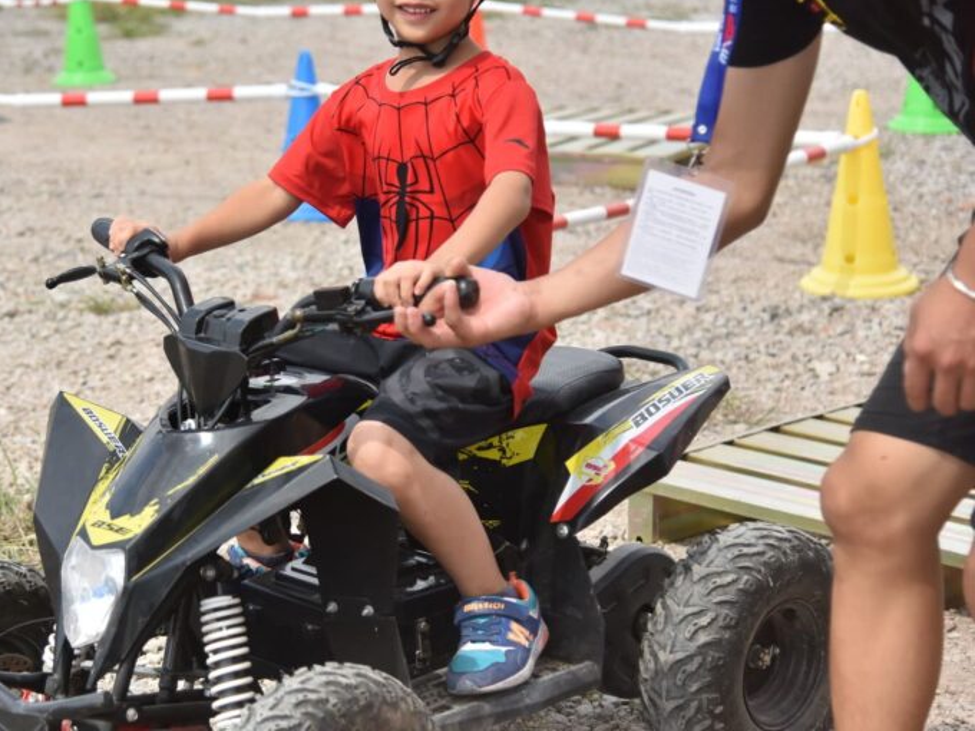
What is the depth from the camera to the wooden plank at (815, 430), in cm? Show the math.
Edge pixels: (781, 426), (847, 442)
Physical span parallel to the image plane: about 17.6 cm
Apparent span = sqrt((847 - 781)^2 + (442 - 426)^2) = 68 px
Focal length: about 1830 px
Depth = focal length * physical span / apparent span = 1830 * 17.6 / 68 = 473.6 cm
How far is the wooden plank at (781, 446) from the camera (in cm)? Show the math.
Edge pixels: (743, 436), (837, 456)
Physical span parallel to the image plane: about 24.0 cm
Apparent span = sqrt((837 - 743)^2 + (456 - 436)^2) = 96 px
Depth = focal length * physical span / apparent span = 1830 * 24.0 / 96 = 457.5 cm
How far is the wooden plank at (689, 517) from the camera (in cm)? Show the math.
Edge pixels: (643, 493), (752, 519)
Physical span parallel to the image plane: about 27.2 cm
Apparent span = sqrt((752 - 643)^2 + (519 - 493)^2) = 112 px
Depth = focal length * physical span / apparent span = 1830 * 27.2 / 112 = 444.4 cm
